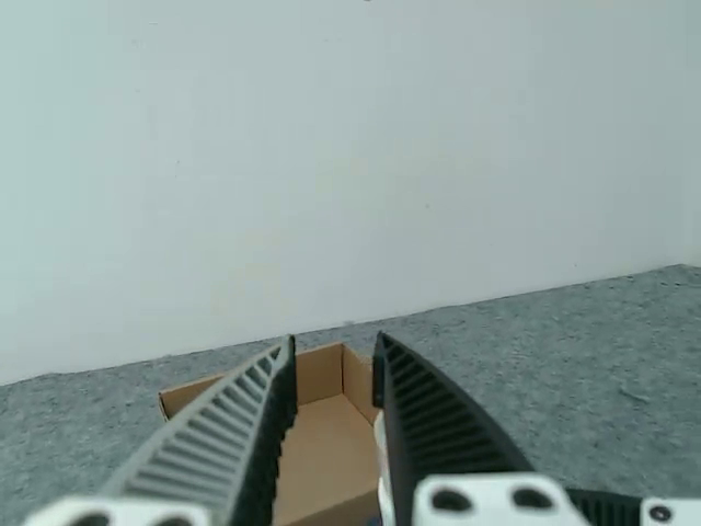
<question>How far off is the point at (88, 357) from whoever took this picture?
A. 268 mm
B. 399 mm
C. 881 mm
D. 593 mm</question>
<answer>D</answer>
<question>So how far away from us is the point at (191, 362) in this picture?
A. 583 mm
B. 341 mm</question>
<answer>A</answer>
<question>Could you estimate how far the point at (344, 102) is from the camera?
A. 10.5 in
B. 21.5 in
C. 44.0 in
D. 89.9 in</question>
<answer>B</answer>
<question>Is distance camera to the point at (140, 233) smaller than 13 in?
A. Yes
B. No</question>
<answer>B</answer>
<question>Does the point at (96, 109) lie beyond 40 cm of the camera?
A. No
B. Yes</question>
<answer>B</answer>
